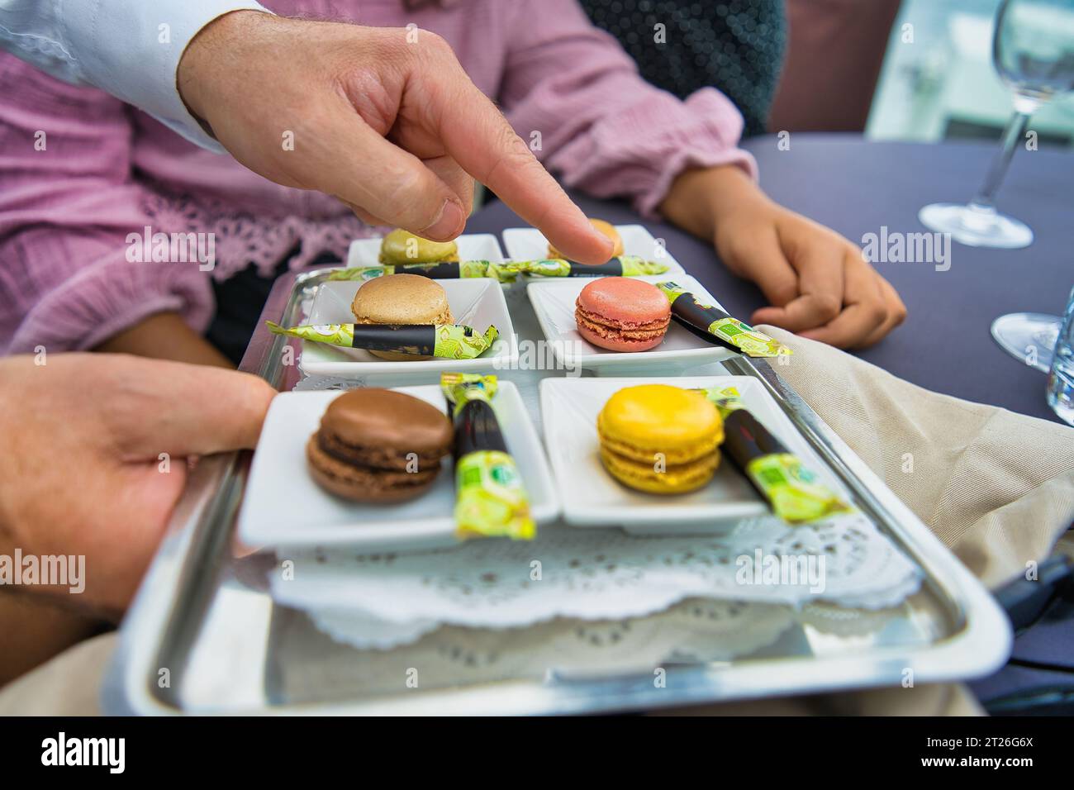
How much is the distance from the chocolate macaron located at (378,446) to the white lace doily located at (594,578)?
Answer:
81 mm
narrower than 9 mm, the green wrapped candy located at (483,465)?
Answer:
no
What does the chocolate macaron located at (378,446) measure across?
Answer:
49 mm
Give the depth of the white square plate located at (358,522) relative to the camera.
Answer:
292 mm
